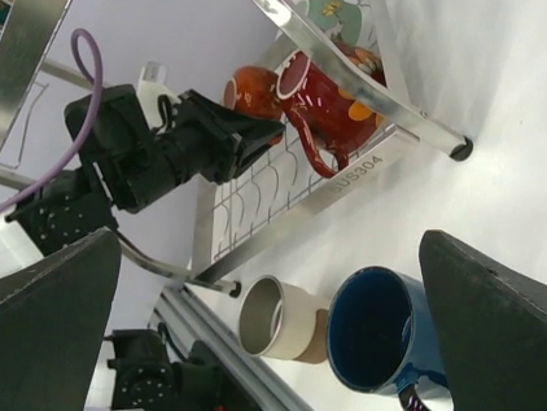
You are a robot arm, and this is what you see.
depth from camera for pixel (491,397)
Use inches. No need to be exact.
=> Around 4 inches.
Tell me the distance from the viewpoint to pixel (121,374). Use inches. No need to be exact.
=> Around 22 inches.
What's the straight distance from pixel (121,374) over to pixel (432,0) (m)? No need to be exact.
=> Around 0.54 metres.
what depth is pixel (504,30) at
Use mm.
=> Around 456 millimetres.
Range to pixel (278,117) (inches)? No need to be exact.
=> Around 24 inches.
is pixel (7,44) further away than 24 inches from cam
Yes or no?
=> No.
